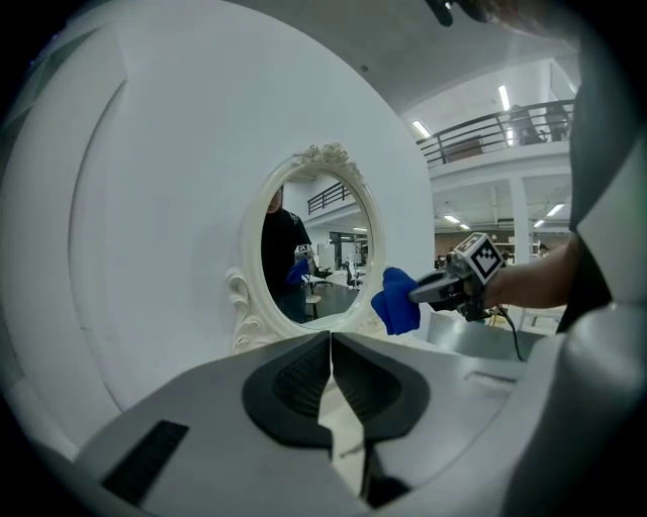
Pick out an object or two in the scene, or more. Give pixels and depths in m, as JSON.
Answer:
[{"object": "cloth", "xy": [397, 300], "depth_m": 0.279}]

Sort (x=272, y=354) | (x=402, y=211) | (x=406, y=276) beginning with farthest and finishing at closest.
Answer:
(x=402, y=211)
(x=406, y=276)
(x=272, y=354)

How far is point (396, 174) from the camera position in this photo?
2.493ft

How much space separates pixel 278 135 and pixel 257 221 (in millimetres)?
303

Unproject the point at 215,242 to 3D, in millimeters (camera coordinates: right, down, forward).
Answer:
(-292, -37, 352)

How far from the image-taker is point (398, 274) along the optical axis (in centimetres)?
30.8

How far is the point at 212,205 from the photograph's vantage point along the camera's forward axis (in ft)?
1.114

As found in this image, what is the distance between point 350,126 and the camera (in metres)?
0.564

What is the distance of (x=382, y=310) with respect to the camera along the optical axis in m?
0.289

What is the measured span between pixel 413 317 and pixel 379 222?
453mm

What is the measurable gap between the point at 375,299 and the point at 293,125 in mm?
599

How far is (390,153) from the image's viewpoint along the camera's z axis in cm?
73.6

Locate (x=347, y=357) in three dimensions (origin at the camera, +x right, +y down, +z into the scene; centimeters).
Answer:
(1.3, 6.3, 8.5)

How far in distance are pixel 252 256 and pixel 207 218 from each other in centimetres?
16.1

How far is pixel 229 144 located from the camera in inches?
13.39

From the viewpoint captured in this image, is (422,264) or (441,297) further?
(422,264)

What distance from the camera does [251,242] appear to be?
367mm

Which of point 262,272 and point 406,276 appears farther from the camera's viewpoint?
point 262,272
